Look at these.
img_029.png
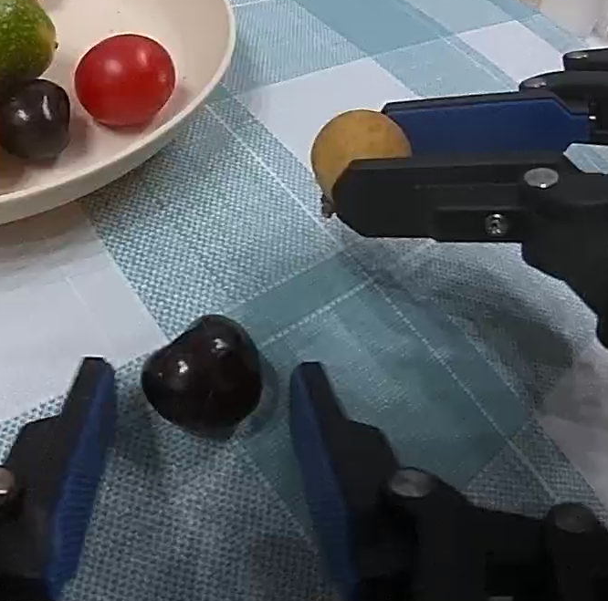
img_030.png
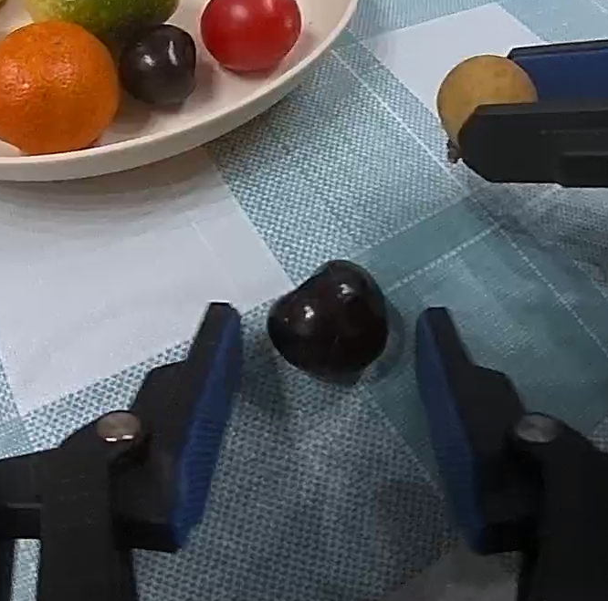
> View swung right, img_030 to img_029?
Yes
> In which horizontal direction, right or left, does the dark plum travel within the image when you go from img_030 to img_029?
Left
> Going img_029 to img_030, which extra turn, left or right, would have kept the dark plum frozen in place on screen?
Right
